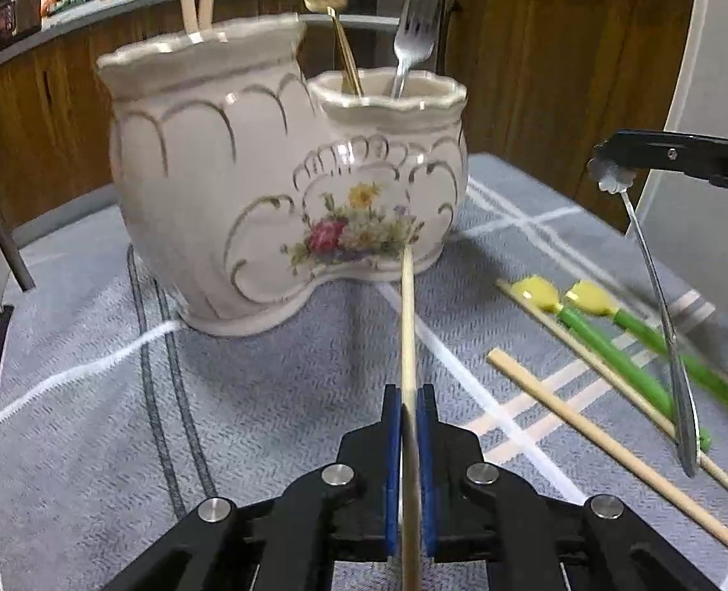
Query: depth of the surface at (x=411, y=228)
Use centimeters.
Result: Approximately 18.1 centimeters.
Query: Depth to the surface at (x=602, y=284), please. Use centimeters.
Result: Approximately 21.1 centimeters.
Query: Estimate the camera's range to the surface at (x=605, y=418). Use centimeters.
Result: Approximately 14.4 centimeters.
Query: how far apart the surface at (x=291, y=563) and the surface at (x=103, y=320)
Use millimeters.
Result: Approximately 192 millimeters.
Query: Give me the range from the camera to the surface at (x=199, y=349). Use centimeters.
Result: Approximately 17.7 centimeters.
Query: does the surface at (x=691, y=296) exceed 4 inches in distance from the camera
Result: Yes.
